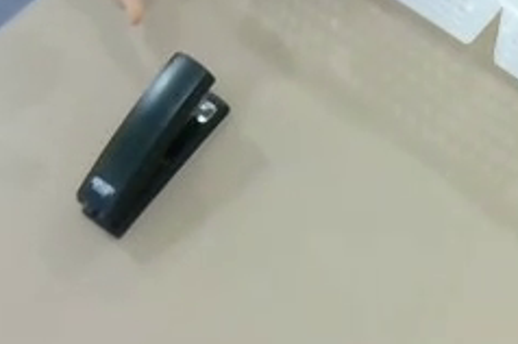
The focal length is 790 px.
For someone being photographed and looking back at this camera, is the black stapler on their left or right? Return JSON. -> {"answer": "right"}
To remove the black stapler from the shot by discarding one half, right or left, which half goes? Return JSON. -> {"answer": "left"}
